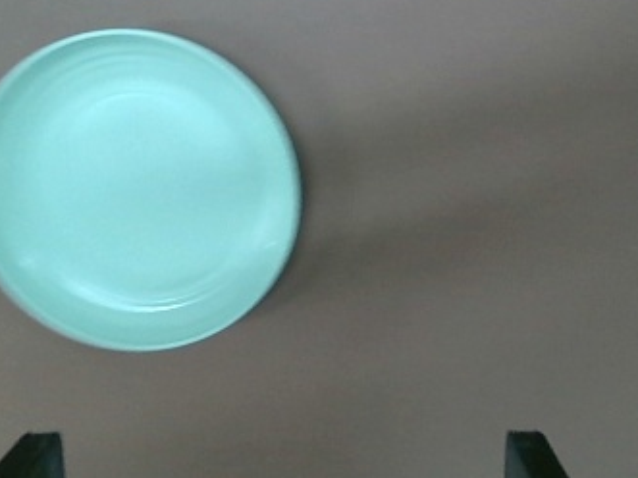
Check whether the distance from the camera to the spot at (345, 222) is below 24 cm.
nope

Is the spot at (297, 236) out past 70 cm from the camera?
nope

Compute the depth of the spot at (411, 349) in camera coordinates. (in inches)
19.8 in

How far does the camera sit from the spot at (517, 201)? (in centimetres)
47.0 cm

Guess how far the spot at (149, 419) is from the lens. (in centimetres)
51.8 cm

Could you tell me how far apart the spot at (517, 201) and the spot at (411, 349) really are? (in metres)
0.120 m

